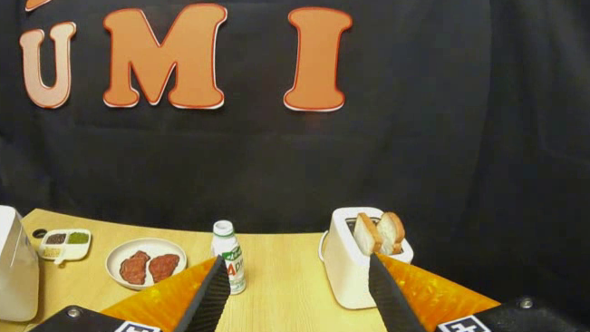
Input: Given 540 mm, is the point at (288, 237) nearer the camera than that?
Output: no
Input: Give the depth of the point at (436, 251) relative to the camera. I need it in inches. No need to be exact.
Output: The camera is 37 in from the point at (436, 251).
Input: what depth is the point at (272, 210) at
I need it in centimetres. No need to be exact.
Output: Roughly 85 cm from the viewpoint.
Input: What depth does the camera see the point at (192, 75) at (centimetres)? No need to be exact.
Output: Its depth is about 67 cm.
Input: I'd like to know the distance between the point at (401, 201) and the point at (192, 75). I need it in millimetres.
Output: Somewhere around 747 mm.
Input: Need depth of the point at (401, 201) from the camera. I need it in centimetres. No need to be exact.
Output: Estimated at 89 cm.
